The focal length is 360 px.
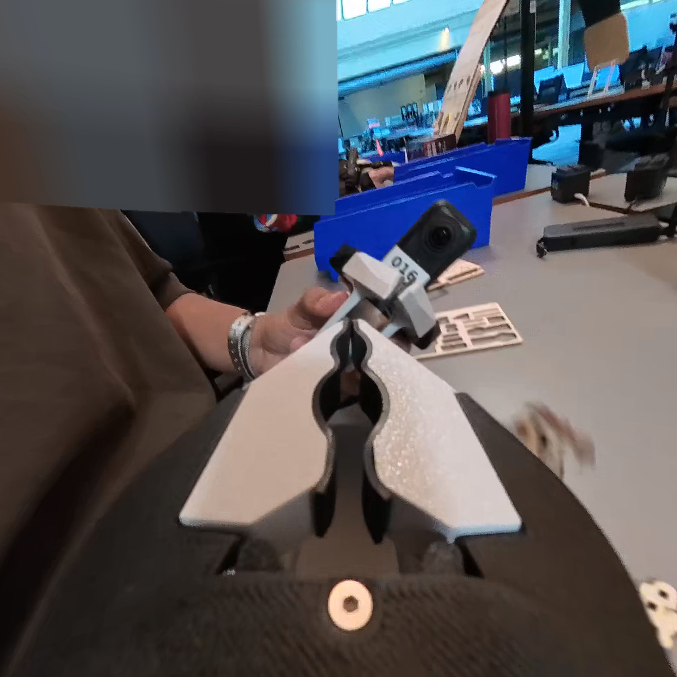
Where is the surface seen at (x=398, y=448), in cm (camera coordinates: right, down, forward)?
(1.3, 2.4, 7.7)

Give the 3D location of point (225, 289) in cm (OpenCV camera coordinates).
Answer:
(-35.9, -15.1, 119.9)

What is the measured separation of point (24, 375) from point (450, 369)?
29.8cm

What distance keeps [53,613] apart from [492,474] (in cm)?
7.6

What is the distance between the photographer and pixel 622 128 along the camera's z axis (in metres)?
2.679

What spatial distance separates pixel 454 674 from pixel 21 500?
21.4 cm

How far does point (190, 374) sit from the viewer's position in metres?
0.337

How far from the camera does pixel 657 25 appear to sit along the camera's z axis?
4114 millimetres

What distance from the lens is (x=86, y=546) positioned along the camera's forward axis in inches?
2.40

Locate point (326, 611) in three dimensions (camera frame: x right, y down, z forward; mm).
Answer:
(-1, 37, 48)

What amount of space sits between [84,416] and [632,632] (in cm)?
26.2

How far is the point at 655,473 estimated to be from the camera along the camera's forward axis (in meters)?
0.194

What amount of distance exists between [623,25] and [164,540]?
3047 mm

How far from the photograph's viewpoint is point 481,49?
1.096 m

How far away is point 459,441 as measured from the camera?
78 mm

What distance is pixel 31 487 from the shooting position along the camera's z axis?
18.0 cm

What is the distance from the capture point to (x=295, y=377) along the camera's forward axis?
0.327ft

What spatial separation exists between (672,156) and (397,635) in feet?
2.580
